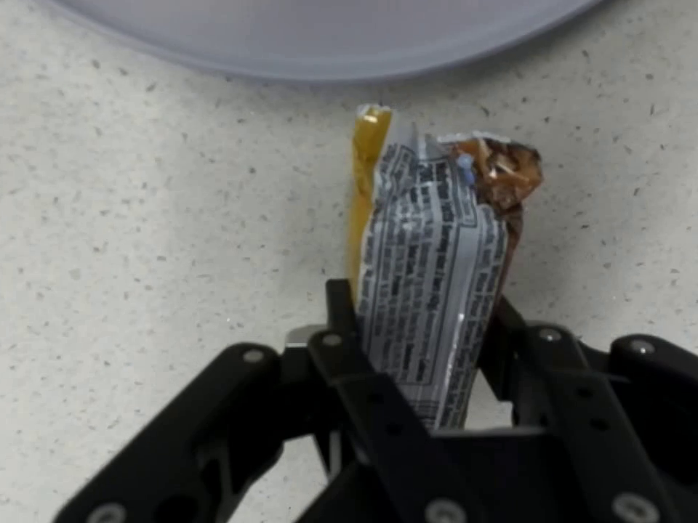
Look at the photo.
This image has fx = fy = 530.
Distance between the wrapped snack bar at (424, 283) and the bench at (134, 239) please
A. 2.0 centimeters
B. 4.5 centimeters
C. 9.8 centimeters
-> C
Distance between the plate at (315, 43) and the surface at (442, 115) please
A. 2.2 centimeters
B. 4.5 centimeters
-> B
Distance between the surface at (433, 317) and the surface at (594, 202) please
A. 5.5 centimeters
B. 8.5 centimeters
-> B
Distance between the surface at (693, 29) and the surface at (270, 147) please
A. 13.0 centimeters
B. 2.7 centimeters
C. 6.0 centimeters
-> A
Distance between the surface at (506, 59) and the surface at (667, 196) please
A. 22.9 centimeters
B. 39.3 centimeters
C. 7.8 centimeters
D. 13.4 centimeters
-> C
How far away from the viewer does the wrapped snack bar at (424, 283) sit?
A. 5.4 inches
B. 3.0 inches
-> A
